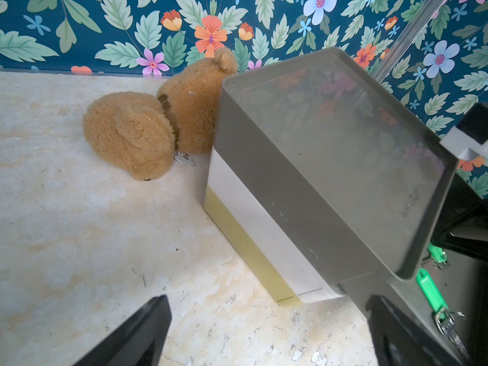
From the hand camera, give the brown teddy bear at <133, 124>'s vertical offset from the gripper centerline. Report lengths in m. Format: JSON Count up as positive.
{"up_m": 0.037}
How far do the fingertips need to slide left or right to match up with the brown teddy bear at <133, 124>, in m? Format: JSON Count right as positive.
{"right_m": -0.165}
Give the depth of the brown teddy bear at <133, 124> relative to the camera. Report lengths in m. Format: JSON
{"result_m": 0.250}
